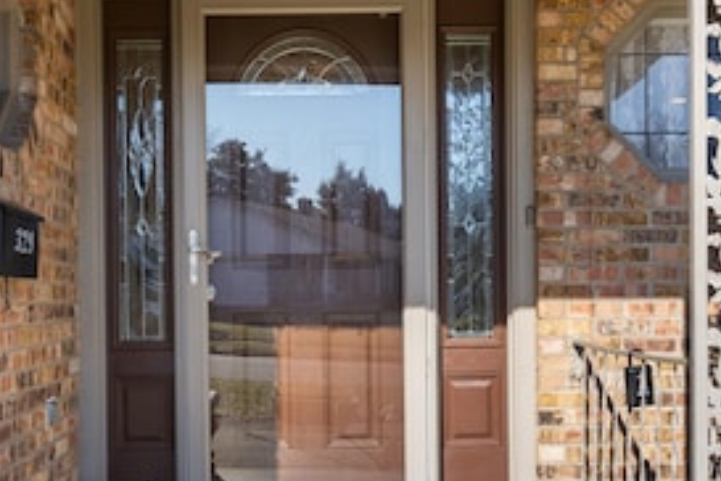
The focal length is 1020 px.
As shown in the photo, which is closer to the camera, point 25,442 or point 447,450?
point 25,442

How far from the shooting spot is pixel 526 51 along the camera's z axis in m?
4.42

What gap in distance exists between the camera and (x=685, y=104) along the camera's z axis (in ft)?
14.6

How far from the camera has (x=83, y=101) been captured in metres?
4.35

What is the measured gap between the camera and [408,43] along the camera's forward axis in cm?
445

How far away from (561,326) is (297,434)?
1221 millimetres

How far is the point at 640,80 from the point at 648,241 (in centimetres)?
69

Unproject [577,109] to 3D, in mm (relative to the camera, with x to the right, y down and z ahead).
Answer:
(901, -541, 4359)

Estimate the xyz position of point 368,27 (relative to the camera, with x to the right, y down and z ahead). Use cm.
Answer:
(3, -92, 451)

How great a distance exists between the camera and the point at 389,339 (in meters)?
4.42

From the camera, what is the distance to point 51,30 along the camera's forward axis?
3.89 m

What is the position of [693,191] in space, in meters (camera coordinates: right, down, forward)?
(0.74, -0.11, 2.33)

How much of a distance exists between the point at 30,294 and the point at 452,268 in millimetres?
1847

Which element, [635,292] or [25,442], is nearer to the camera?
[25,442]

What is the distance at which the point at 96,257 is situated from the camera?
433cm

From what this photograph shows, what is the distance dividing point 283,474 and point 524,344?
3.87 feet

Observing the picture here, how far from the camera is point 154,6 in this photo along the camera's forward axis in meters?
4.49

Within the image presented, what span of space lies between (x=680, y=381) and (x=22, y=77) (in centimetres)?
293

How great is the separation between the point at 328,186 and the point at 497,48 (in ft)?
3.12

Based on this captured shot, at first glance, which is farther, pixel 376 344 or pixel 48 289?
pixel 376 344

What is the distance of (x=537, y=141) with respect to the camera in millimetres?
4361
